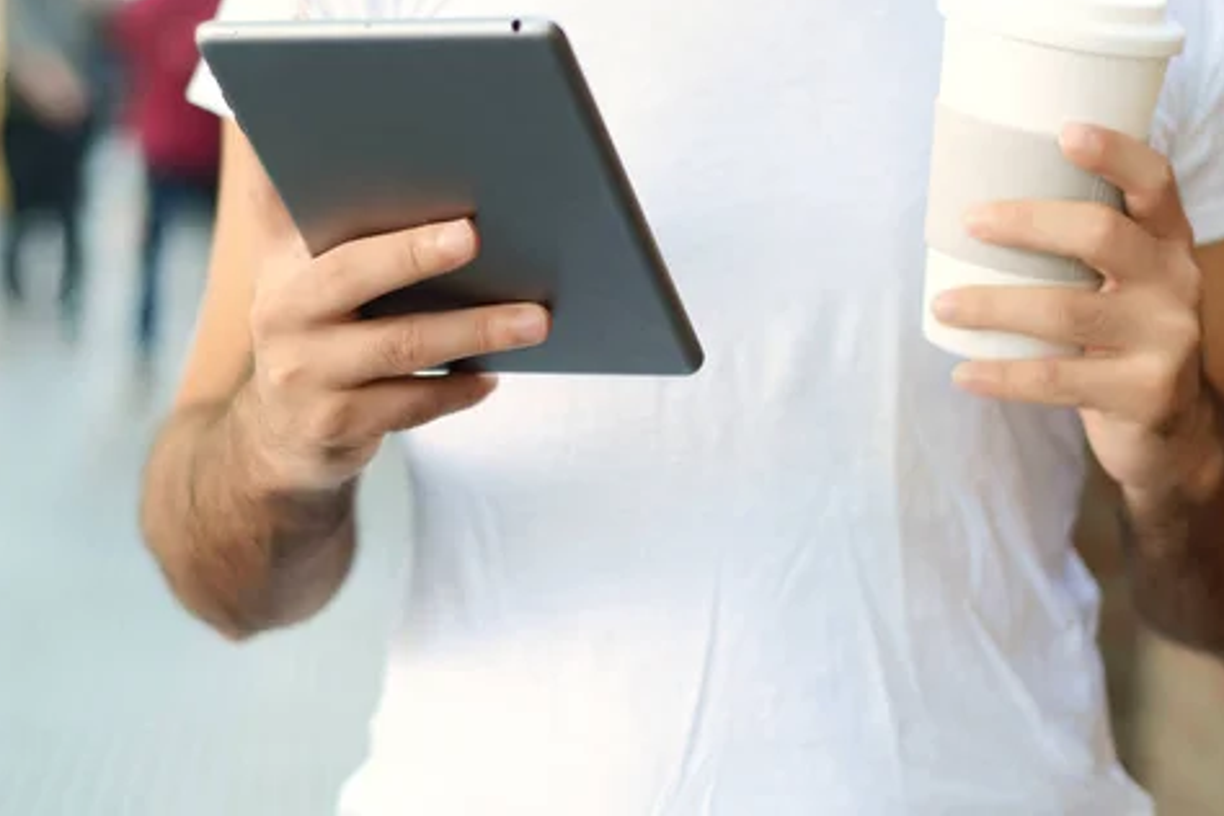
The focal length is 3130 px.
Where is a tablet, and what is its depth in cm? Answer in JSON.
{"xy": [463, 161], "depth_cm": 114.2}
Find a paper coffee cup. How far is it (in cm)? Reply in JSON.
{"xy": [1023, 112], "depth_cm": 117.4}
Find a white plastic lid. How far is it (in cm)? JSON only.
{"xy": [1067, 3], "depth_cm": 116.8}
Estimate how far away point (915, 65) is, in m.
1.33
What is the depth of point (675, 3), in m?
1.33
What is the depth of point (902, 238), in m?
1.32
